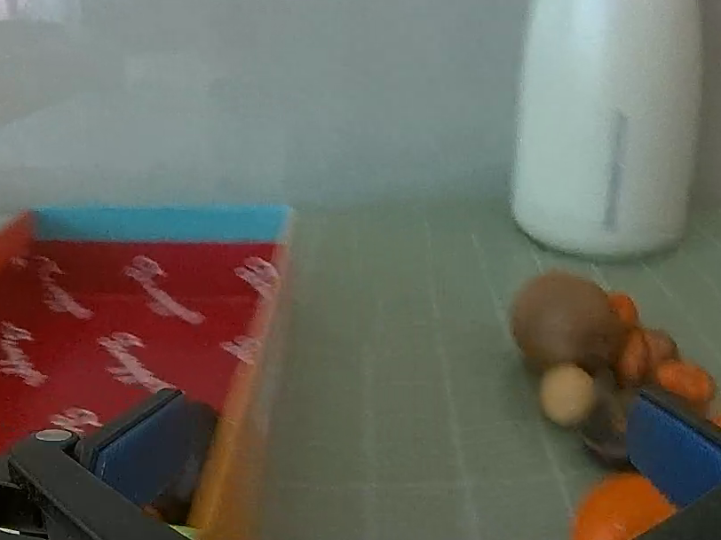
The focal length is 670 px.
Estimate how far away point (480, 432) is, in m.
0.27
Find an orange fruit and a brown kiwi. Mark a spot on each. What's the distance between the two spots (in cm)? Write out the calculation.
Orange fruit: pixel (622, 505), depth ≈ 18.5 cm
Brown kiwi: pixel (563, 317), depth ≈ 29.1 cm
Offset in the image plane ≈ 4.6 cm
Depth offset = 29.1 - 18.5 = 10.6 cm
Distance = sqrt(offset in the image plane^2 + depth offset^2) = sqrt(4.6^2 + 10.6^2) = 11.6 cm
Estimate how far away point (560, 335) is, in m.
0.29
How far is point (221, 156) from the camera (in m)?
0.53
